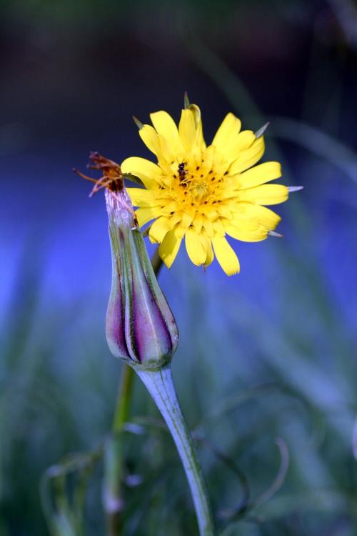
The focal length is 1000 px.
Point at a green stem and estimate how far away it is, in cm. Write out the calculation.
Location: (123, 399)
Endpoints: (117, 433), (129, 366)
Size in the image = √((129 - 117)² + (433 - 366)²) = 68 px
Physical size ≈ 1.4 cm
Distance = focal length · physical size / size in the image = 1000 · 1.4 / 68 = 20.6 cm
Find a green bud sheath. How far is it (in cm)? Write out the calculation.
Location: (136, 295)
Endpoints: (116, 192), (150, 368)
Size in the image = √((150 - 116)² + (368 - 192)²) = 179 px
Physical size ≈ 3.3 cm
Distance = focal length · physical size / size in the image = 1000 · 3.3 / 179 = 18.4 cm
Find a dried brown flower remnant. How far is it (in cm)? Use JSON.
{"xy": [108, 174], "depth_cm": 18.1}
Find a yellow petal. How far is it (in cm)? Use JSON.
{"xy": [265, 194], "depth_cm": 19.4}
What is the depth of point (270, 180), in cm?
19.7
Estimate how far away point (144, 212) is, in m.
0.192
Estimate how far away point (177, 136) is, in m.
0.194
